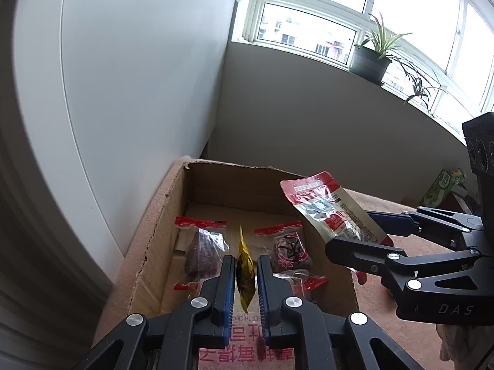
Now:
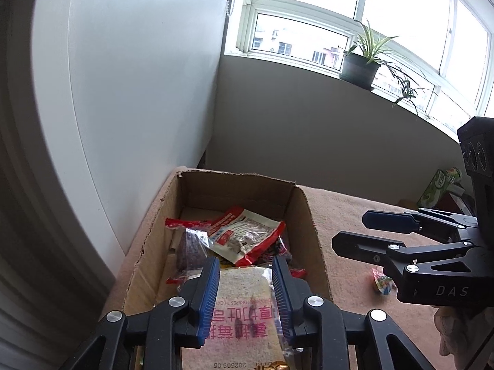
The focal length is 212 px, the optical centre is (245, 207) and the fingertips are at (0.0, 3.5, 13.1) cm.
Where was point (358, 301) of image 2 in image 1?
[374, 306]
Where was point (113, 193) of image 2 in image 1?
[109, 188]
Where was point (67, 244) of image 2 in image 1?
[58, 245]
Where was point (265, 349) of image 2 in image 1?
out of view
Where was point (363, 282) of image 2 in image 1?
[379, 287]
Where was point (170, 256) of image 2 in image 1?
[175, 259]
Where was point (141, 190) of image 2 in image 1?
[139, 184]
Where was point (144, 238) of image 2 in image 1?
[148, 238]
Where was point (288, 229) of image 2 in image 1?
[304, 230]
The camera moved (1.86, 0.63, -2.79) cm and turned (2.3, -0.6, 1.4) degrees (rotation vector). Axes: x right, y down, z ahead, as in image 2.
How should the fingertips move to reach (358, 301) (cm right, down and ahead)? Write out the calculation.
In image 1: (374, 306)
Lens distortion: too large to triangulate
Estimated depth ≈ 22.3 cm
Right of the camera ≈ 14.4 cm
Down from the camera ≈ 12.0 cm
From the fingertips = (right, down, depth) - fingertips = (14.4, 12.0, 22.3) - (0.0, 3.5, 13.1) = (14.4, 8.5, 9.2) cm
Between the fingers? no
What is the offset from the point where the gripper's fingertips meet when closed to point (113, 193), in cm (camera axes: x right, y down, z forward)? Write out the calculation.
In image 1: (109, 188)
Lens distortion: too large to triangulate
Estimated depth ≈ 19.9 cm
Right of the camera ≈ -14.4 cm
Down from the camera ≈ -1.5 cm
From the fingertips = (right, down, depth) - fingertips = (-14.4, -1.5, 19.9) - (0.0, 3.5, 13.1) = (-14.4, -5.0, 6.8) cm
Between the fingers? no
